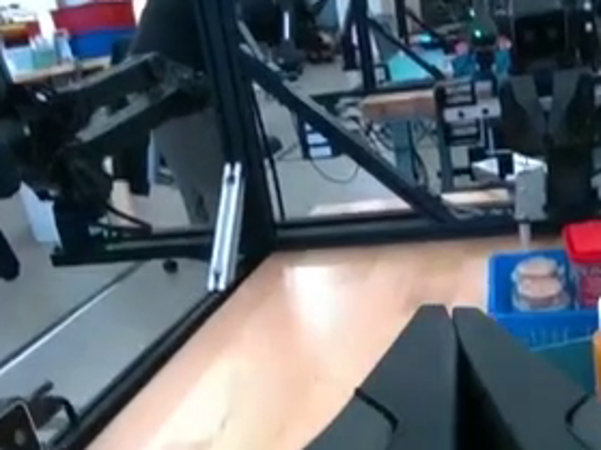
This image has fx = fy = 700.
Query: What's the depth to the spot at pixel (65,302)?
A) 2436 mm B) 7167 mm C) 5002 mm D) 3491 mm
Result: D
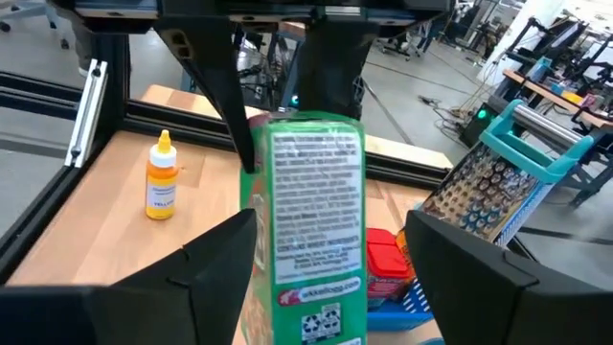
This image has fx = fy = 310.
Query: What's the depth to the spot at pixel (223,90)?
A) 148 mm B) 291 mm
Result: A
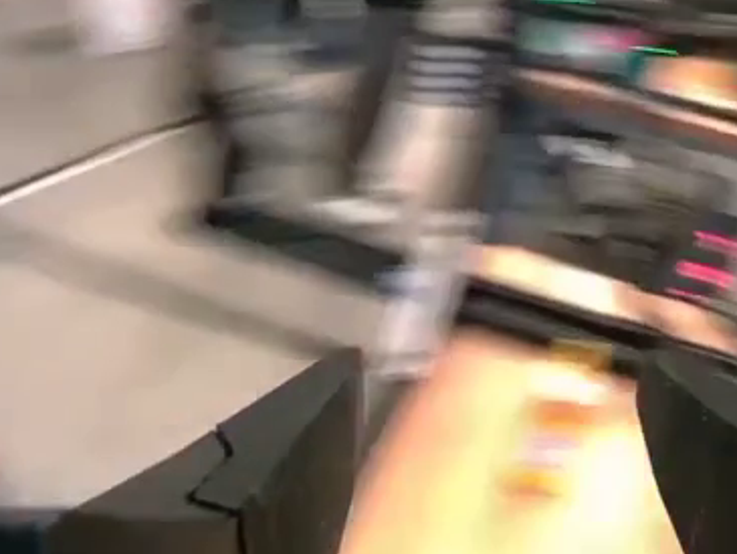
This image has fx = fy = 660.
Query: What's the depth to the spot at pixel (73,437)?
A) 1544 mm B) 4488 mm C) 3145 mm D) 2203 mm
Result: A
